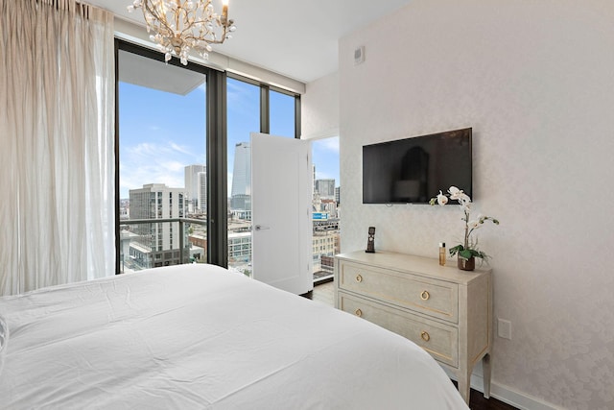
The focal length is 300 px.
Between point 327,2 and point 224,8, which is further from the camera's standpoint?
point 327,2

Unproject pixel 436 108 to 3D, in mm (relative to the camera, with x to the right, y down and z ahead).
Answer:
(988, -736, 2242)

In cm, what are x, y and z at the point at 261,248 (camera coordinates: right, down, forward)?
(-54, 51, 350)

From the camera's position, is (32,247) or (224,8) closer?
(224,8)

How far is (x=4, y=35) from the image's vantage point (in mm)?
2088

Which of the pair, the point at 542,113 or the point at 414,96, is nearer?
the point at 542,113

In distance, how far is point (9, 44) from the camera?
6.88 feet

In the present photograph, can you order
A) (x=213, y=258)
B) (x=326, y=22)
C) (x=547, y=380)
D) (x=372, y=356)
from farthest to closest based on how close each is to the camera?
(x=213, y=258) → (x=326, y=22) → (x=547, y=380) → (x=372, y=356)

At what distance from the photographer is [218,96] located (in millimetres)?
3340

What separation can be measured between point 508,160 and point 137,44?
3.31m

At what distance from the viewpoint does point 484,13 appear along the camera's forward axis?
1.99 meters

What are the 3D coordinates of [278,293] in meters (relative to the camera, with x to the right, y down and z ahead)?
(-0.15, 0.46, 1.53)

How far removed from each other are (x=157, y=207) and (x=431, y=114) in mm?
2865

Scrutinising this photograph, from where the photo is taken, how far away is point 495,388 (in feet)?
6.31

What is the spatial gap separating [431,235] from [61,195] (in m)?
2.86

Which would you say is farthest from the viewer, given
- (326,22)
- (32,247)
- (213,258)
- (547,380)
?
(213,258)

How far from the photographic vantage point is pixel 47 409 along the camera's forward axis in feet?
2.37

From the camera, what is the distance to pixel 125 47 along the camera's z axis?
2793mm

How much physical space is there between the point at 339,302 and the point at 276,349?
149cm

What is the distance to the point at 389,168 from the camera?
8.14 feet

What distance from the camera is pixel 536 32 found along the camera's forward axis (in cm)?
178

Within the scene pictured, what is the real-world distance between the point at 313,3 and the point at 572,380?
3.09m

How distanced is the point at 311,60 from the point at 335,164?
1452mm
